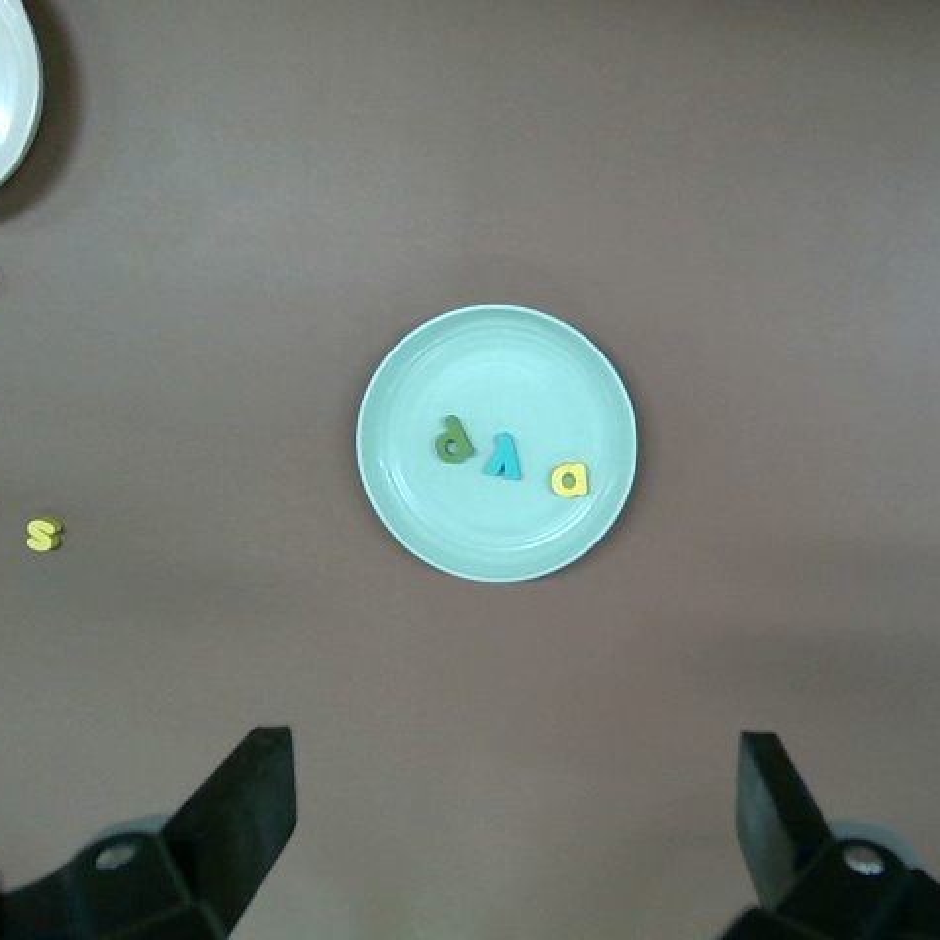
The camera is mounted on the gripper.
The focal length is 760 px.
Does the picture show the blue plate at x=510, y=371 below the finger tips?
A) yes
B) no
B)
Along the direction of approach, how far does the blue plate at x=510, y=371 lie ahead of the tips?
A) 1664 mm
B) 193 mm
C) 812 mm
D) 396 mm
D)
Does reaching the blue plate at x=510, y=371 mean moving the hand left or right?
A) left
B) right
A)
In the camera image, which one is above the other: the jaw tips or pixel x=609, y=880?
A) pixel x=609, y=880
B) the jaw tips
B)
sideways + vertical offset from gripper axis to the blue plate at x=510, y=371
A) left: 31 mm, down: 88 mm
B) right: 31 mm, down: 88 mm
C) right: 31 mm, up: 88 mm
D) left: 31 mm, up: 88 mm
D)
